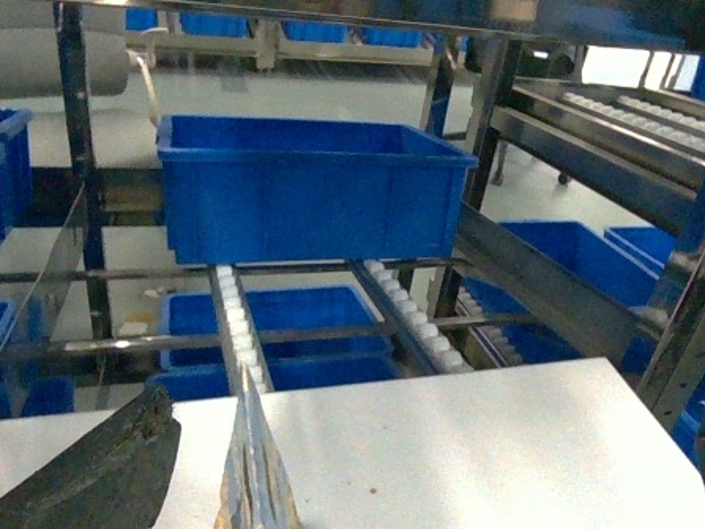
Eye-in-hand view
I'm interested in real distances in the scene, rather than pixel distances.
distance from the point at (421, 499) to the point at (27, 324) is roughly 43.8 centimetres
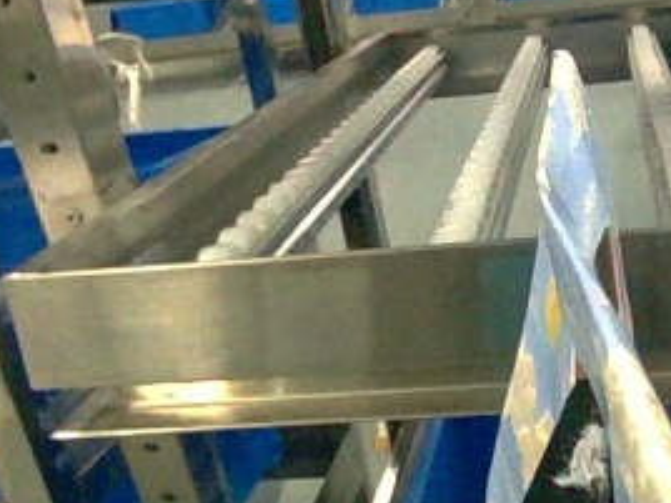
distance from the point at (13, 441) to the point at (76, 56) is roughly 30.5 centimetres
